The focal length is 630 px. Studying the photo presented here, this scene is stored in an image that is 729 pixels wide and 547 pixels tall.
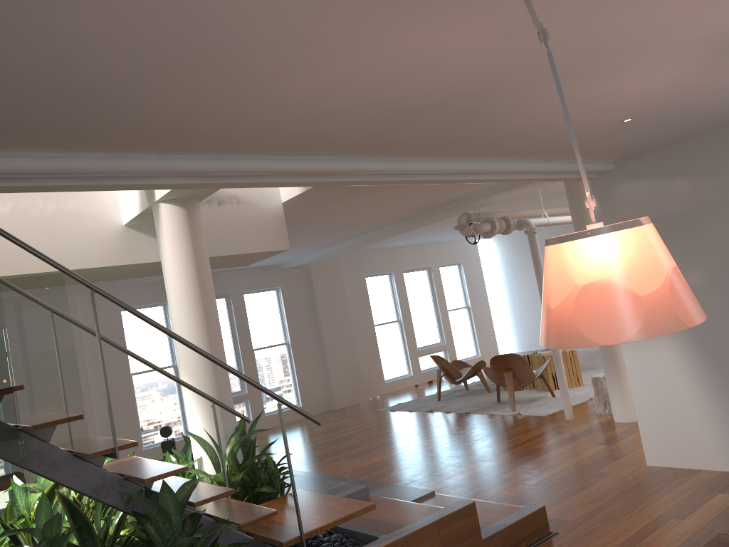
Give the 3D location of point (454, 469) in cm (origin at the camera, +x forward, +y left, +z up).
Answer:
(581, -83, -181)

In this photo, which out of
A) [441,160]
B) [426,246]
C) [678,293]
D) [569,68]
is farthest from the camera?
[426,246]

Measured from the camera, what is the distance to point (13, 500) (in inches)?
86.6

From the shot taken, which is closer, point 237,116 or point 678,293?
point 678,293

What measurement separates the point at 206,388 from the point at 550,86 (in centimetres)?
290

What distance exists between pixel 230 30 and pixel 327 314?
9936mm

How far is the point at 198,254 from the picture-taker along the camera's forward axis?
4.38 m

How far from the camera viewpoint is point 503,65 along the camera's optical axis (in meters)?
2.34

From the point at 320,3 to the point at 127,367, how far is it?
8701 millimetres

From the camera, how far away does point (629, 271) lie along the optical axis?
50.9 inches

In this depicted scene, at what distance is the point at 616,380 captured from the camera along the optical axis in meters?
6.40

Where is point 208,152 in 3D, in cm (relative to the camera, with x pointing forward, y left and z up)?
(272, 67, 52)

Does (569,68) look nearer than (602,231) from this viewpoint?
No

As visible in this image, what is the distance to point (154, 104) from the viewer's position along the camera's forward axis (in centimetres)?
209

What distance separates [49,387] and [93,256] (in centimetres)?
99

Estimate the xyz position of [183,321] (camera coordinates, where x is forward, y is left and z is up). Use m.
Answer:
(4.29, 1.23, -0.33)

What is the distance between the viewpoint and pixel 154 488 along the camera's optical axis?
3.29 m

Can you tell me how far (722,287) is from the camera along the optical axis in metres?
4.33

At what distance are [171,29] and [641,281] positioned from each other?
1.29 metres

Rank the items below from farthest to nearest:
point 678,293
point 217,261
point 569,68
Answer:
point 217,261
point 569,68
point 678,293

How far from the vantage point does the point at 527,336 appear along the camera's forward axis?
1423cm

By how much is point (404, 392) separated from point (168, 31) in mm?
10701

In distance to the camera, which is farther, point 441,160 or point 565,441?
point 565,441
